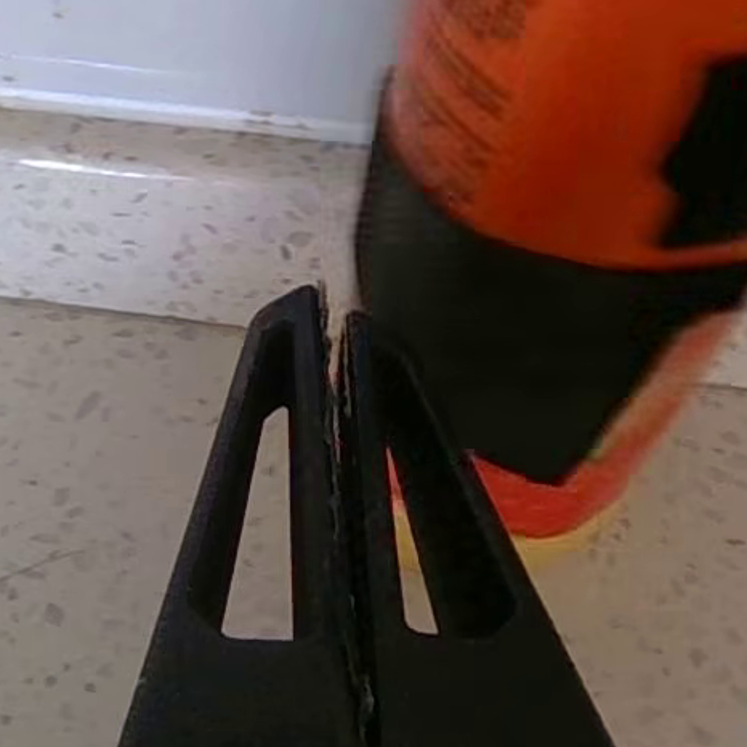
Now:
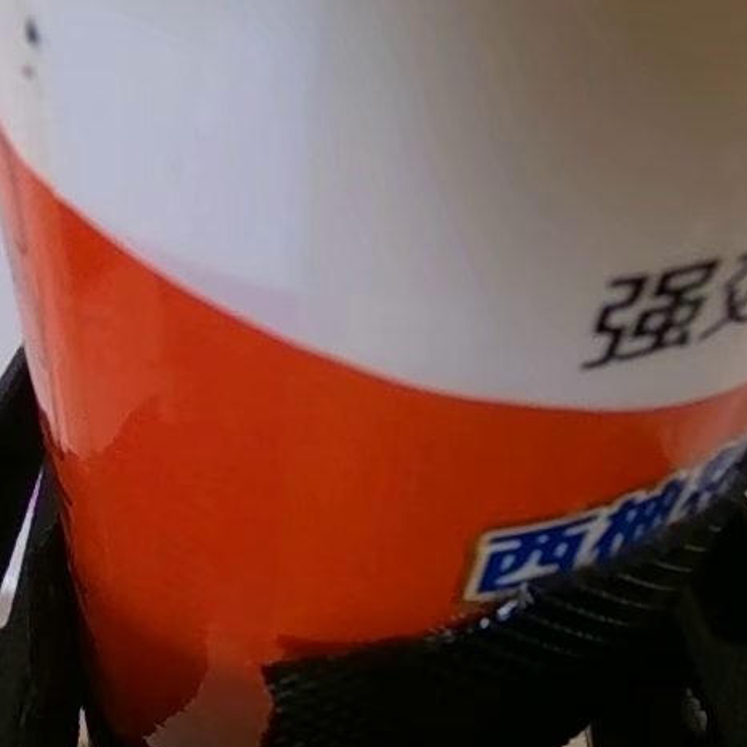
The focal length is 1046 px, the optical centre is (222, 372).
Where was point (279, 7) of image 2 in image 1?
out of view
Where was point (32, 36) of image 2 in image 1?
out of view
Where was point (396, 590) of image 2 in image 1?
on the gripper
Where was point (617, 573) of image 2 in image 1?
on the gripper
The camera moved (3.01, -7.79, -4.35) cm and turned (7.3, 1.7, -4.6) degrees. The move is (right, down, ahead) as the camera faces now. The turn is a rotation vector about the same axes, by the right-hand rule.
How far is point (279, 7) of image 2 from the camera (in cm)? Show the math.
In image 1: out of view, so can't triangulate
Estimated depth ≈ 4.6 cm
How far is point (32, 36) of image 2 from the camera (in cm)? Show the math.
In image 1: out of view, so can't triangulate
Estimated depth ≈ 5.4 cm
